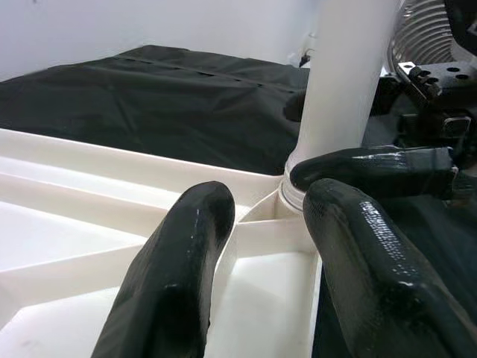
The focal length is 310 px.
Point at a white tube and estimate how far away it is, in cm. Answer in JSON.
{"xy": [355, 27], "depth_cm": 15.0}
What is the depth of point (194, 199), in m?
0.080
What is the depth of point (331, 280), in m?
0.083
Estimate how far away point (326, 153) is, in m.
0.178
